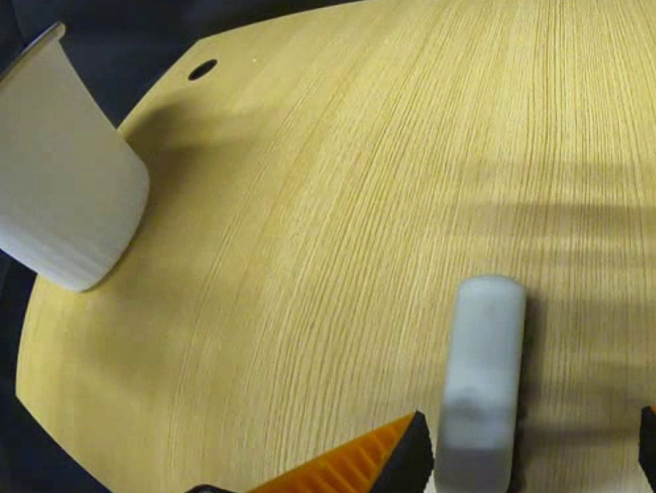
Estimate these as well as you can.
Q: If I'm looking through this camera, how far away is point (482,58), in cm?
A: approx. 33.9 cm
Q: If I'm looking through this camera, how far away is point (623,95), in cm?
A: approx. 25.2 cm
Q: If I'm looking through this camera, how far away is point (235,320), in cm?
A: approx. 29.2 cm
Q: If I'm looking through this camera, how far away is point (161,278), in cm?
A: approx. 35.1 cm
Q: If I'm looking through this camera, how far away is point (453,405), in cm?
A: approx. 17.2 cm
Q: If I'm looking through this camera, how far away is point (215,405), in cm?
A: approx. 26.6 cm
